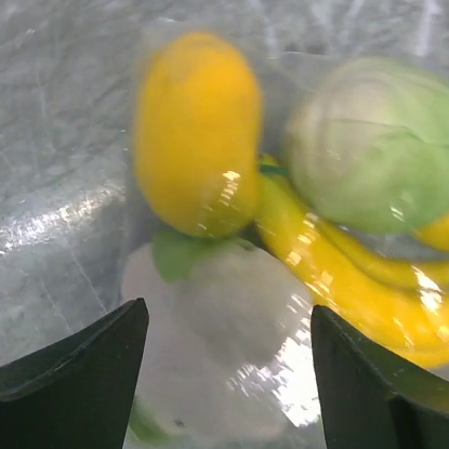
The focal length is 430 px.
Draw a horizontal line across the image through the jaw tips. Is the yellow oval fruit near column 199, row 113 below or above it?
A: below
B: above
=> B
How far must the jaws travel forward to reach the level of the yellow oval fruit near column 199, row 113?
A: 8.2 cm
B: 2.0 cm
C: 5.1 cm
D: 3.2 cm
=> A
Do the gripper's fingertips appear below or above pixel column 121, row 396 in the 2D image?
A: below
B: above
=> B
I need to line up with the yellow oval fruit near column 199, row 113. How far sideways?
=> left by 1.5 cm
